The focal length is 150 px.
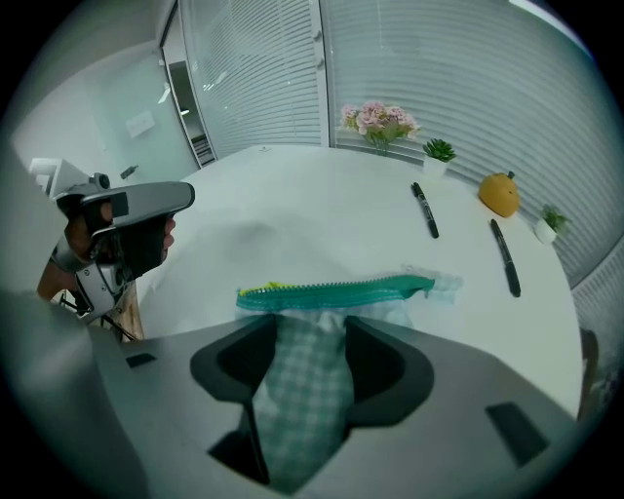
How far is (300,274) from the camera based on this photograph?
0.457 ft

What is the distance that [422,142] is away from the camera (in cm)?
28.5

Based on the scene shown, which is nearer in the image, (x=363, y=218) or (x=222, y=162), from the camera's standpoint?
(x=363, y=218)

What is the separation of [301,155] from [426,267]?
0.433 m

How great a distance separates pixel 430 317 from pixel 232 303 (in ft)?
0.577

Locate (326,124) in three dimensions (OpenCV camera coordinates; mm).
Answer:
(46, -402, 395)

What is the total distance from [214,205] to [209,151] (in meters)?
2.405

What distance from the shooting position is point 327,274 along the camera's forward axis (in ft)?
0.449

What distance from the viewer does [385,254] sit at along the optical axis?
0.477 feet

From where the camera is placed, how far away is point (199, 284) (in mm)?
139

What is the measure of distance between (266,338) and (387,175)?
338 mm

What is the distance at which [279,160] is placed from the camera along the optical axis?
0.393 m

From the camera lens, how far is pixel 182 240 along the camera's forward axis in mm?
198

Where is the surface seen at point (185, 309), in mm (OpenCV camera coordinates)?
(-131, 64, 118)

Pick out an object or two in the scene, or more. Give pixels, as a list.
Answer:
- orange ornament [499, 194]
- small green plant [441, 149]

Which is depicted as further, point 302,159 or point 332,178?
point 302,159

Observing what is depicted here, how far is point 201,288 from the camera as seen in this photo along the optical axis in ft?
0.440

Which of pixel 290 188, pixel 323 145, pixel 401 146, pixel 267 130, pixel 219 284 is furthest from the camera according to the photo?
pixel 267 130
